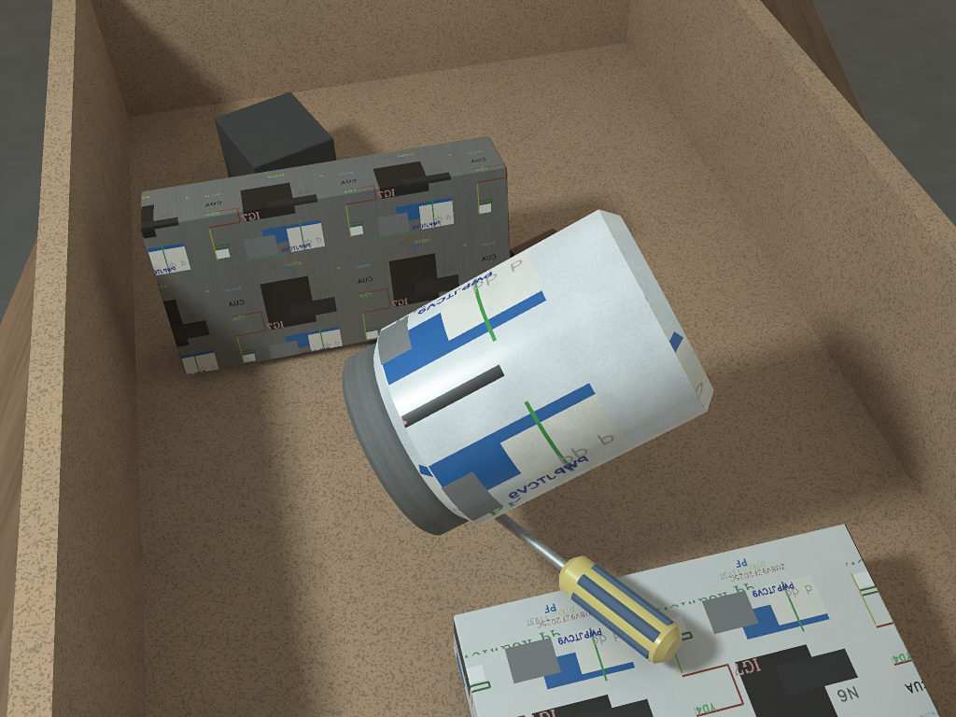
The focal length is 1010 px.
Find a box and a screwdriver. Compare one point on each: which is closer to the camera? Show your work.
Box: at (322, 248), depth ≈ 51.7 cm
Screwdriver: at (609, 600), depth ≈ 38.5 cm
Comparison: 38.5 < 51.7
Closer: screwdriver
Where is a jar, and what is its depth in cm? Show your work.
Location: (523, 378)
Opposite edges: (369, 462), (666, 302)
Span in the image = √((666 - 369)² + (462 - 302)²) = 337 px
Physical span ≈ 12.2 cm
Depth = focal length × physical span / span in the image = 1010 × 12.2 / 337 = 36.6 cm
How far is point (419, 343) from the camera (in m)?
0.37
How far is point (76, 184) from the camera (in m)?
0.49
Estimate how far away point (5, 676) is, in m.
0.44
